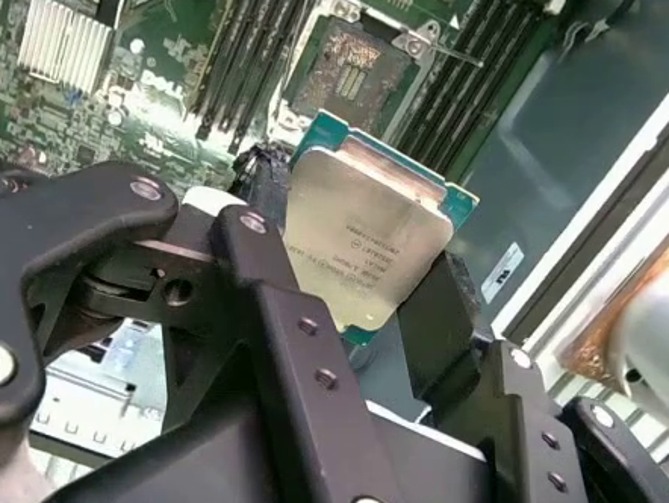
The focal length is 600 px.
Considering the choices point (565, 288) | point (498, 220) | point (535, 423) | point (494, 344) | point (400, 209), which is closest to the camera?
point (535, 423)

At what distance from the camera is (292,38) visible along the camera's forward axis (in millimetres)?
346

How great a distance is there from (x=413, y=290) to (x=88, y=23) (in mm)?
274

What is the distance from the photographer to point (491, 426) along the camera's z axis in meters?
0.102

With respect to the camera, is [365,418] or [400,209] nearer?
[365,418]

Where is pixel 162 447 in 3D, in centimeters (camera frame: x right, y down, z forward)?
(-2.0, 2.2, 6.7)

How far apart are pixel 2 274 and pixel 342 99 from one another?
30.9cm

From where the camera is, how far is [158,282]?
4.01 inches

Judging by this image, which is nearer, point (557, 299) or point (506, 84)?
point (557, 299)

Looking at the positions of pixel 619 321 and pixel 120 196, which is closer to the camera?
pixel 120 196

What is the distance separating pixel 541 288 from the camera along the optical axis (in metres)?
0.255

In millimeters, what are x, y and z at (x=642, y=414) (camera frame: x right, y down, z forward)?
(246, 130, 481)

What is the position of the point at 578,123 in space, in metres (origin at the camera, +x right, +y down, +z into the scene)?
(0.116, -0.060, 0.290)

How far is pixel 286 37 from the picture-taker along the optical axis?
1.128ft

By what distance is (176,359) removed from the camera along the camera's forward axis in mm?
107

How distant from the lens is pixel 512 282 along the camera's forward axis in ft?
0.929

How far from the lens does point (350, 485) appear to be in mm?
65

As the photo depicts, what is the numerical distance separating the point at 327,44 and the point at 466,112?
0.093 m

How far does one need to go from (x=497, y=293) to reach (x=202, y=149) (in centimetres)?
20.2

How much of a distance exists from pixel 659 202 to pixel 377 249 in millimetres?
348

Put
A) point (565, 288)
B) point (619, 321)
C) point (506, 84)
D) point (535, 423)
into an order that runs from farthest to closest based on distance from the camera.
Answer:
point (619, 321)
point (506, 84)
point (565, 288)
point (535, 423)

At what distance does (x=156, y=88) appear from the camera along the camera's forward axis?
36.0 cm

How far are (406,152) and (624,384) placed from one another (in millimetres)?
256
